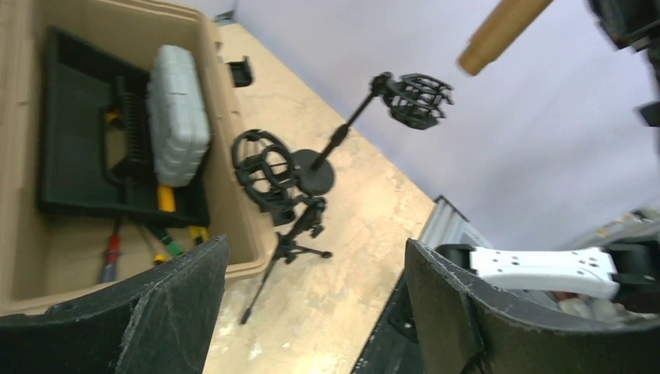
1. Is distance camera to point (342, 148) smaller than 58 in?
yes
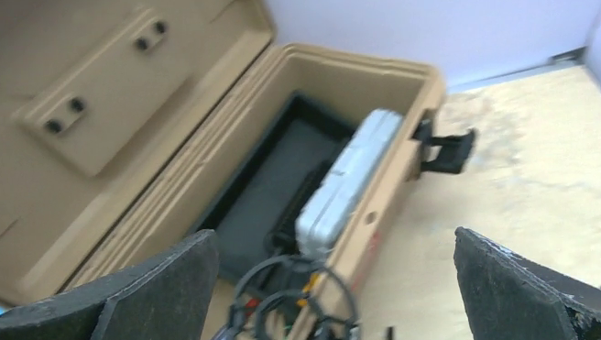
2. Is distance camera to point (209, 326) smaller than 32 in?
yes
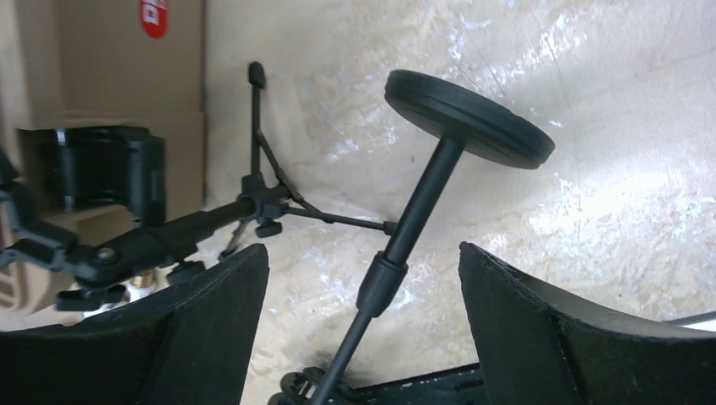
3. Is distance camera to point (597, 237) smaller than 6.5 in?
no
